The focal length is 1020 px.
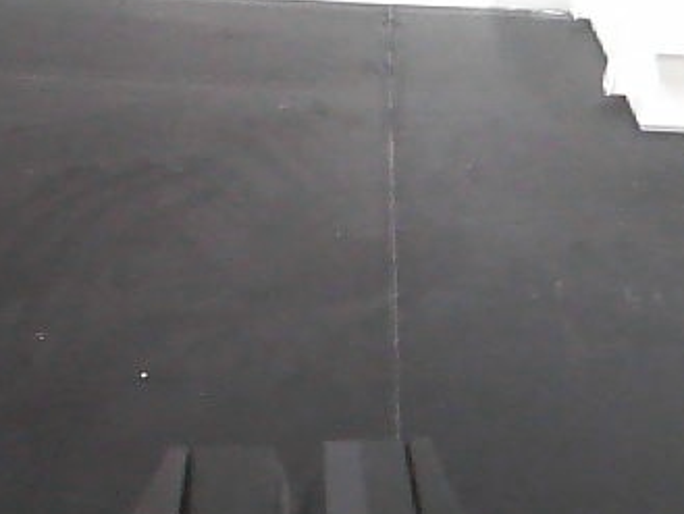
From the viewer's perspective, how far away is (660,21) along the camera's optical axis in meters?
0.535

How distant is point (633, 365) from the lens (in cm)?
39.5

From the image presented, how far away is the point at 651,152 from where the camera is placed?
55.3 cm

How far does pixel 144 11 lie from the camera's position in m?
0.704

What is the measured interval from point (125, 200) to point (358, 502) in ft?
1.325

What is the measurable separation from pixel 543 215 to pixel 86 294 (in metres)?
0.217

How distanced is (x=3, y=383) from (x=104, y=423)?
45 mm

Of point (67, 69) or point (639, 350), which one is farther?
point (67, 69)

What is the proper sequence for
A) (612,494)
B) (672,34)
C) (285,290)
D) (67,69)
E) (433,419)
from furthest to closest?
1. (67,69)
2. (672,34)
3. (285,290)
4. (433,419)
5. (612,494)

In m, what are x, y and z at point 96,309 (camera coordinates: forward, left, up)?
(0.408, 0.098, -0.021)

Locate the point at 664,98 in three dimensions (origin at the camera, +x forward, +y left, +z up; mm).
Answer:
(565, -173, 85)

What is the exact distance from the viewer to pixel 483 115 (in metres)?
0.589

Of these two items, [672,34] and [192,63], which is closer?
[672,34]

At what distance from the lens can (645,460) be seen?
35.1 cm

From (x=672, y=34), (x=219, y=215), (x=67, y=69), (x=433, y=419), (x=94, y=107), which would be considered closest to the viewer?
(x=433, y=419)

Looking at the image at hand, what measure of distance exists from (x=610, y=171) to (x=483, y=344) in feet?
0.563

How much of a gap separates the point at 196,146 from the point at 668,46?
0.811ft

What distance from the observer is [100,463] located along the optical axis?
33.4cm

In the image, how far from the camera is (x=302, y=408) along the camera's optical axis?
363 millimetres

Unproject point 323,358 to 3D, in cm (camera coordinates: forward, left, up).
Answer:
(38.9, 0.7, -3.9)

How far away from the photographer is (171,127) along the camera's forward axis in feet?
1.829

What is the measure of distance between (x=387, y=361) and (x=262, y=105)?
0.244 meters

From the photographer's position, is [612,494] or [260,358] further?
[260,358]
